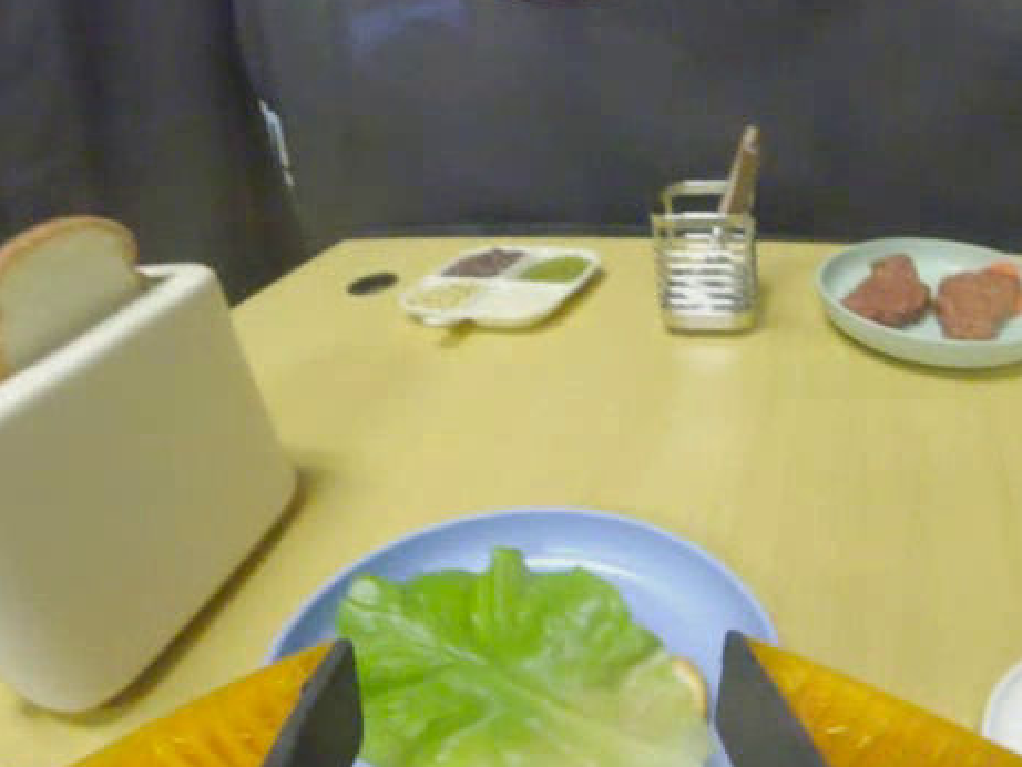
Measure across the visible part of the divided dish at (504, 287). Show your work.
True size ≈ 17.5 cm
Opposite edges: (406, 288), (586, 288)
Size in the image = 586 - 406 = 180 px
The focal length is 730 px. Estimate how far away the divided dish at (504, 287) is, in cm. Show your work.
Depth = focal length × true size / size in the image = 730 × 17.5 / 180 = 71.0 cm
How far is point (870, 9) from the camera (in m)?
0.646
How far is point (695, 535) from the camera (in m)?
0.361
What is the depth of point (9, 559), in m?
0.223
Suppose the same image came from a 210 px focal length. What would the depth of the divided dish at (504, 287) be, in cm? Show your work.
Depth = focal length × true size / size in the image = 210 × 17.5 / 180 = 20.4 cm
